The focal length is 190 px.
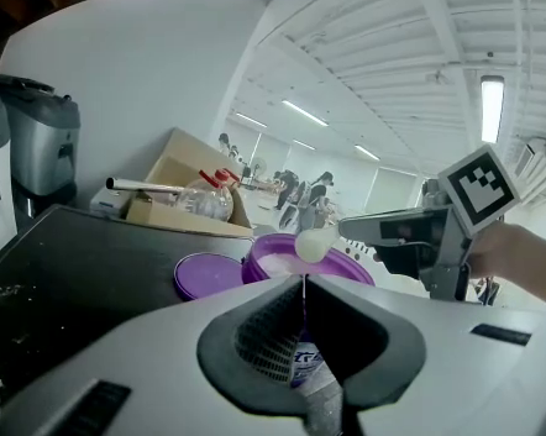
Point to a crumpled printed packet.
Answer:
(306, 366)

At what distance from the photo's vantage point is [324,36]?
4.466 feet

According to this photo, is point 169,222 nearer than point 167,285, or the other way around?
point 167,285

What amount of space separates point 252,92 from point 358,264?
448.9 centimetres

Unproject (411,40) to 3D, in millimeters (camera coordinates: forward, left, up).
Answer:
(899, -1197, 1552)

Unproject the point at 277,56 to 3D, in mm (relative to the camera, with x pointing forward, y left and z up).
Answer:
(2015, 14, 2232)

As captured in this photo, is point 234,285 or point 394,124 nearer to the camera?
point 234,285

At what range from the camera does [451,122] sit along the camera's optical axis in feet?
5.720

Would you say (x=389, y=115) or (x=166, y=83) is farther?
(x=389, y=115)

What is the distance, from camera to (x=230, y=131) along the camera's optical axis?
5.130m

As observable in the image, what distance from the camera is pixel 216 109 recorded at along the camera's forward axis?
1.244m

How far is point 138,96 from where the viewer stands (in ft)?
3.050

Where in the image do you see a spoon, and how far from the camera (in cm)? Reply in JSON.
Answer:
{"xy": [314, 245], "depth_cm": 25.3}

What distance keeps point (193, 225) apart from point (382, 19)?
2.056 meters

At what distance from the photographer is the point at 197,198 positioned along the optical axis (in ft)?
2.655

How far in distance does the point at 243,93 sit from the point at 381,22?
3604 millimetres

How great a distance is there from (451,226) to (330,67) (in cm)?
277.1

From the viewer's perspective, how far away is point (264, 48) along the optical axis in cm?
176.2

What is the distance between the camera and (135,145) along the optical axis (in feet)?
3.489
